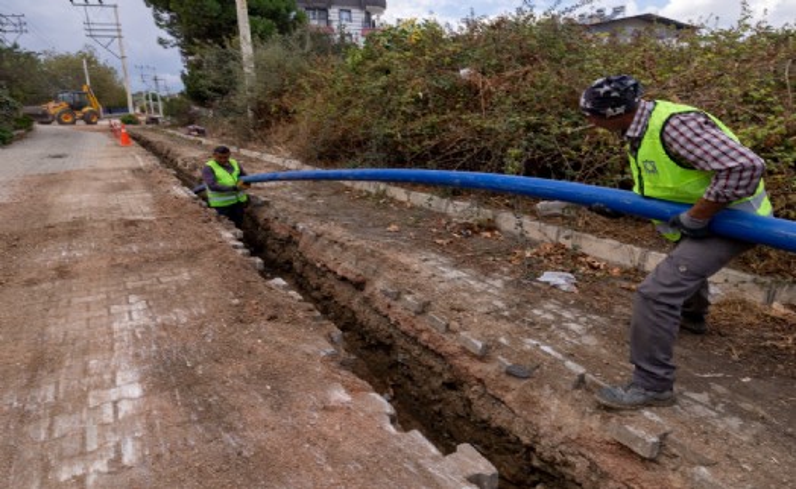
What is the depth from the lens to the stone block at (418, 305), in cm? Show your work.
Opposite edges: (403, 297), (429, 305)
Physical size across the line of sight ~ 22.3 cm
Size in pixels = sqrt((429 - 403)**2 + (305 - 297)**2) = 27 px
Focal length ~ 490 px
Distance from the camera = focal length * physical size / size in pixels = 490 * 22.3 / 27 = 404.7 cm
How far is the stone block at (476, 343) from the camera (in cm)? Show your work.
Opposite edges: (459, 336), (488, 352)
Physical size across the line of sight ~ 23.0 cm
Size in pixels = sqrt((488 - 459)**2 + (352 - 336)**2) = 33 px
Distance from the camera = focal length * physical size / size in pixels = 490 * 23.0 / 33 = 341.5 cm
